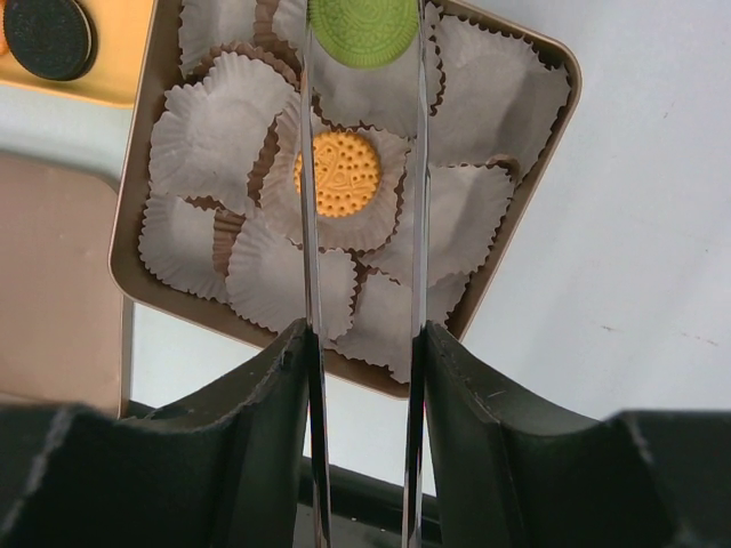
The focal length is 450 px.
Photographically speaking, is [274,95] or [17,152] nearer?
[274,95]

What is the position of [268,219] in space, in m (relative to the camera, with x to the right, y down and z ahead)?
(-0.056, -0.031, 0.245)

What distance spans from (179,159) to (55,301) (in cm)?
14.7

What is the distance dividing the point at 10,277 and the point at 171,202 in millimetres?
143

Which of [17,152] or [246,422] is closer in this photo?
[246,422]

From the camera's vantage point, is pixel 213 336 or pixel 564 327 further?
pixel 213 336

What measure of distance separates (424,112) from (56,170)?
224 millimetres

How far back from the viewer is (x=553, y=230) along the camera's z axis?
258mm

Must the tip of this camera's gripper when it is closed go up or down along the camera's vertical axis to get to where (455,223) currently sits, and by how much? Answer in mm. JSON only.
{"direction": "up", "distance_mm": 45}

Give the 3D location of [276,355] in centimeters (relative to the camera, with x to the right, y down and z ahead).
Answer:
(-2.3, 1.9, 10.8)

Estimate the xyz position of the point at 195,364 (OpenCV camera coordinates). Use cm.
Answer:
(-12.1, 6.1, 30.9)

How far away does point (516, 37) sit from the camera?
0.635 ft

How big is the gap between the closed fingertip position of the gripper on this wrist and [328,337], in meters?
0.111

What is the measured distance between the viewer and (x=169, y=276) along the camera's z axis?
0.258 m

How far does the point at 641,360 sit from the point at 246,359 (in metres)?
0.256

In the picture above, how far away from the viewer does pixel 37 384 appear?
32.3 cm

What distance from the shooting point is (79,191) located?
0.272m

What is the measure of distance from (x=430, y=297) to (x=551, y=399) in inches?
4.73

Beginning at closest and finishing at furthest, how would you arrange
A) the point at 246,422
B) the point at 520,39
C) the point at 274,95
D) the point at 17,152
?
the point at 246,422 < the point at 520,39 < the point at 274,95 < the point at 17,152

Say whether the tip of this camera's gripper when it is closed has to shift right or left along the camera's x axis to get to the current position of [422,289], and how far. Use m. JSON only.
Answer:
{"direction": "right", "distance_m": 0.029}

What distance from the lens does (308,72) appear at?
0.217m

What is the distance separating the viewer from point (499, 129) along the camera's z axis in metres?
0.216

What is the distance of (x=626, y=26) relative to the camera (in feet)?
0.727

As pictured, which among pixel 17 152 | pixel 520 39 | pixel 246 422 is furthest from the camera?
pixel 17 152

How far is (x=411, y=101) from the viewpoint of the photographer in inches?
8.80

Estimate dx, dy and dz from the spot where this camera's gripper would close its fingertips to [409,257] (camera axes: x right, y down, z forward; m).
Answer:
(0.022, -0.027, 0.095)

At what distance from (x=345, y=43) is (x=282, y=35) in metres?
0.065
